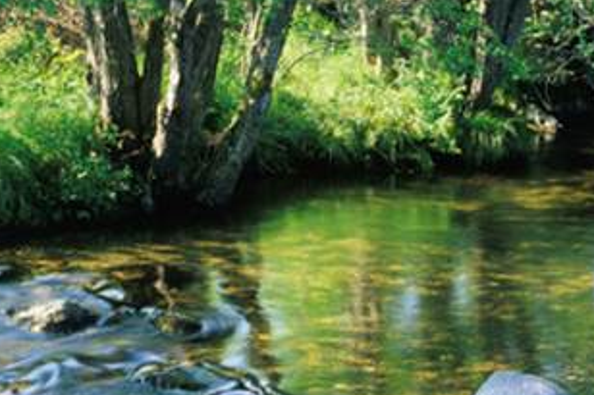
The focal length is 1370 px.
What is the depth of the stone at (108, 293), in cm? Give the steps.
Opposite edges: (87, 283), (128, 301)
True span ≈ 40.4 cm
Span in the image = sqrt((128 - 87)^2 + (301 - 283)^2) = 45 px
Distance from the camera = focal length * true span / span in the image = 1370 * 40.4 / 45 = 1230.0 cm
